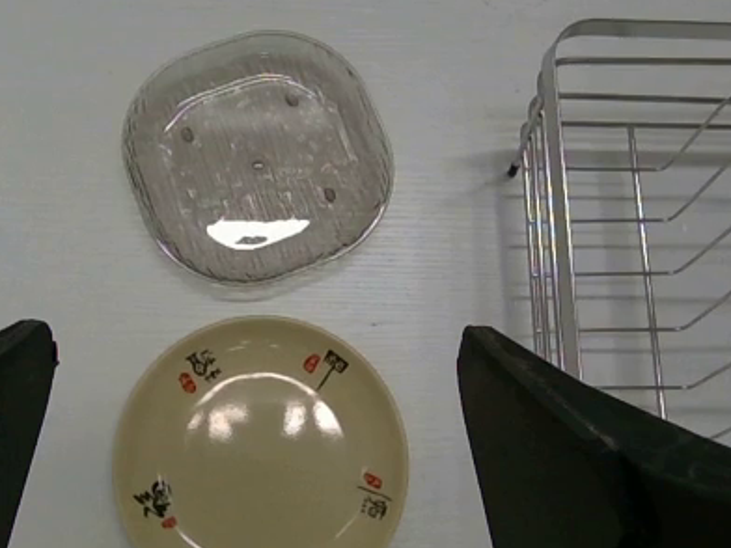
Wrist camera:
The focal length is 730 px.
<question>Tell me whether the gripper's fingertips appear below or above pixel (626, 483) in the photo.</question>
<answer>above</answer>
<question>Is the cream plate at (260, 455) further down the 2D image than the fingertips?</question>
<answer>yes</answer>
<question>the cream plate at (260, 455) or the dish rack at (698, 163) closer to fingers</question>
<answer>the cream plate</answer>
